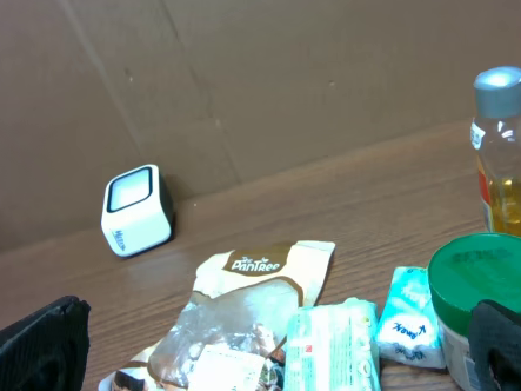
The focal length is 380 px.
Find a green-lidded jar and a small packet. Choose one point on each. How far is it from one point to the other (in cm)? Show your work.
Green-lidded jar: at (491, 266), depth ≈ 21.4 cm
Small packet: at (409, 327), depth ≈ 26.3 cm
Difference across the image ≈ 6.2 cm
Depth difference = 26.3 − 21.4 = 4.9 cm
Total distance = √(difference across the image² + depth difference²) = √(6.2² + 4.9²) = 7.9 cm
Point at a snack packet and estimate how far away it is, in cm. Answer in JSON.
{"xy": [218, 353], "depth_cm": 28.9}
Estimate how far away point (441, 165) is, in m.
0.49
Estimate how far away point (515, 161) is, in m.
0.25
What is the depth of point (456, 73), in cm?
56.1
